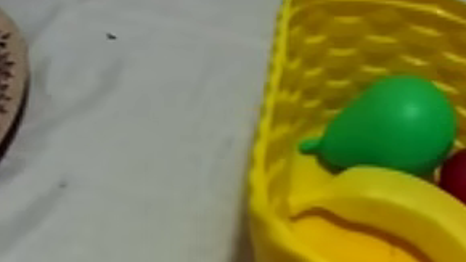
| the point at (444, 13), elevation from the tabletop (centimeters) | 9.5 |
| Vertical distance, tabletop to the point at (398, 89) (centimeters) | 5.9 |
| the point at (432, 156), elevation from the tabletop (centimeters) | 4.0 |
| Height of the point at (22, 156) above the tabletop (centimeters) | 0.0 |
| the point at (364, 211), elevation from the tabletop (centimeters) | 1.6 |
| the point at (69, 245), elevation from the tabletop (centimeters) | 0.0 |
